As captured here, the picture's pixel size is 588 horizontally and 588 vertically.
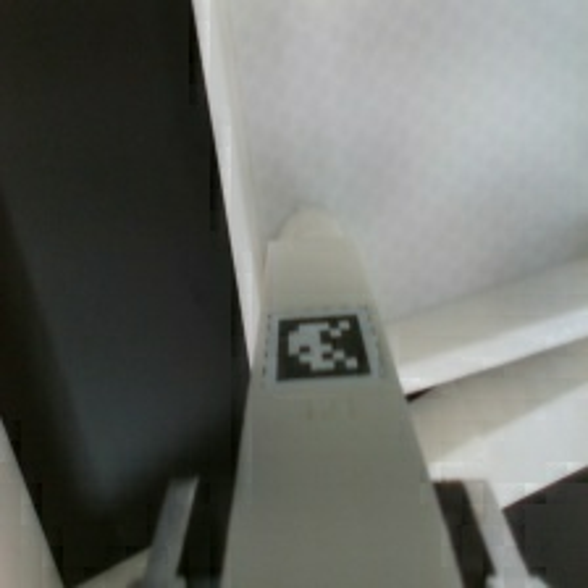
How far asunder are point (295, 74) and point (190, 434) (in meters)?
0.105

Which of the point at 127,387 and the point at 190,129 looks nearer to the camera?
the point at 190,129

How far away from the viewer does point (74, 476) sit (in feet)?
0.661

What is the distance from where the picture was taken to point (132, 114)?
0.169 metres

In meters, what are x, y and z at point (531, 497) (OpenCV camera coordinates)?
(0.109, 0.055, 0.195)

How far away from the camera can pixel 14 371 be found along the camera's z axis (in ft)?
0.631

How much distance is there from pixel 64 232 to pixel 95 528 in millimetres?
85

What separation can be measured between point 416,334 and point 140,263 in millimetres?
118

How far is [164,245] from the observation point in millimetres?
179

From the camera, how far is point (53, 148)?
17.3 centimetres

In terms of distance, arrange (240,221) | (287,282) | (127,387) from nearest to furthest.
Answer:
(287,282)
(240,221)
(127,387)

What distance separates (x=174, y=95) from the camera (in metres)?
0.167

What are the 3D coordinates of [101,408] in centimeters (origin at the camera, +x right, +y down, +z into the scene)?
(-9.2, 3.1, 19.5)

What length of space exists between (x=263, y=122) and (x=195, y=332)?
0.062 metres

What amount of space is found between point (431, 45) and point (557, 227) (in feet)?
0.222

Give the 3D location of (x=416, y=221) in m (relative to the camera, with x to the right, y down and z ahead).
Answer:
(0.049, -0.016, 0.171)

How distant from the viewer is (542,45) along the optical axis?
0.517 ft

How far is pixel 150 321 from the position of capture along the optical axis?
18.6 centimetres

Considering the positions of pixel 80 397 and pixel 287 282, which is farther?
pixel 80 397

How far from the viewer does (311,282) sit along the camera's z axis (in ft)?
0.354

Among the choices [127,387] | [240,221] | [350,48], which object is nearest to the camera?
[240,221]

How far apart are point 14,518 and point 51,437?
27mm

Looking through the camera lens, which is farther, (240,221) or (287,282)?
(240,221)
